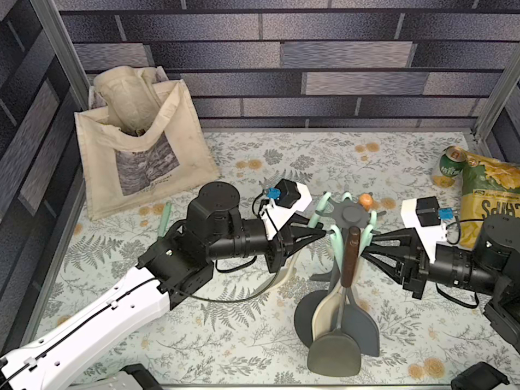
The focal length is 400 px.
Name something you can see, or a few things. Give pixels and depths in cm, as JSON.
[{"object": "green drink can", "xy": [454, 158], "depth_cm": 102.2}]
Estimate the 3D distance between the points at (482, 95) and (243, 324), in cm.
93.7
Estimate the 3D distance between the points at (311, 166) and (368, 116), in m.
0.266
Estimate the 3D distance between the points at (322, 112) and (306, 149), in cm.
13.4
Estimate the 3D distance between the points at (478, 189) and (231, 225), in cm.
71.9
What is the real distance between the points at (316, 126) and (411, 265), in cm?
75.9
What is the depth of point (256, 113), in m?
1.235
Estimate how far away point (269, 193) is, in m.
0.549
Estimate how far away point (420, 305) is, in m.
0.891
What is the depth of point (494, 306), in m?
0.514
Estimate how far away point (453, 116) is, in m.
1.233
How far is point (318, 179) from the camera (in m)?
1.123
